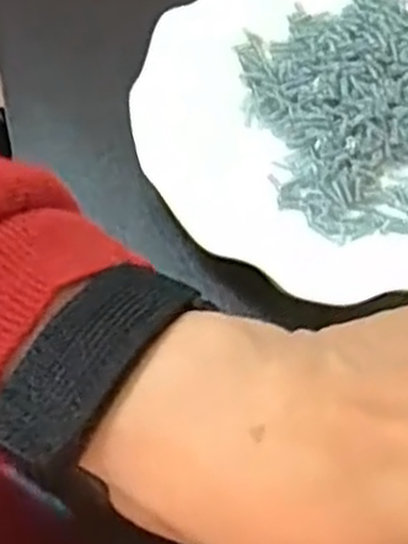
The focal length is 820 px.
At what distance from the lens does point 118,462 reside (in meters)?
0.177

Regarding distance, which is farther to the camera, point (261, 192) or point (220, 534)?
point (261, 192)

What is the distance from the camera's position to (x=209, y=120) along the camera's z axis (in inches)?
13.69

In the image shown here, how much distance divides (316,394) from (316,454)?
0.014m

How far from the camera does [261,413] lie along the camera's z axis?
0.177m

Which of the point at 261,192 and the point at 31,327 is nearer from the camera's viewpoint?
the point at 31,327

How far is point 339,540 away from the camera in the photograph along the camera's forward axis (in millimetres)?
176

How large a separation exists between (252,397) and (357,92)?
0.661 ft

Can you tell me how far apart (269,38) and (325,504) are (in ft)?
0.829

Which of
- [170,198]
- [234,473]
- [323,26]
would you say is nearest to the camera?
[234,473]

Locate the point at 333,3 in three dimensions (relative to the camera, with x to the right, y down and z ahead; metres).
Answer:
(0.060, -0.124, 0.376)

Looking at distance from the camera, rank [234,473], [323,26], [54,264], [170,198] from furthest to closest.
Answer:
1. [323,26]
2. [170,198]
3. [54,264]
4. [234,473]

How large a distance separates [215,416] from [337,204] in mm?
172

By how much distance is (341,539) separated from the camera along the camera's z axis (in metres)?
0.176

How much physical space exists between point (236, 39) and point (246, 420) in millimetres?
237

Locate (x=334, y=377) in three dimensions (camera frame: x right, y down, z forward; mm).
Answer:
(30, 24, 186)

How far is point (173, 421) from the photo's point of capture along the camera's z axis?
0.176 meters

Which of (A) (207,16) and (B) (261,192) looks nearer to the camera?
(B) (261,192)

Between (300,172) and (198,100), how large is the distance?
5.4cm

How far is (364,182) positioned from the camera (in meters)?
0.332

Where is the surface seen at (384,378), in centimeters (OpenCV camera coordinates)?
(4.2, 2.5, 18.8)

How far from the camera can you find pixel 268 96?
0.358m

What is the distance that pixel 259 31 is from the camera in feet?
1.224
